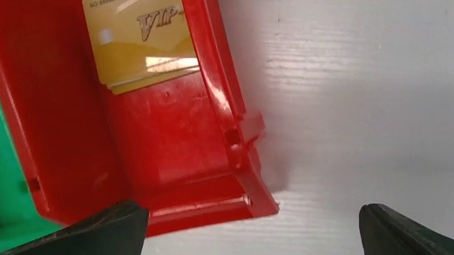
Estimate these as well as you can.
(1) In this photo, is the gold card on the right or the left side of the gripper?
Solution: left
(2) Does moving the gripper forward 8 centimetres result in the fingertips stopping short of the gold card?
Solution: Yes.
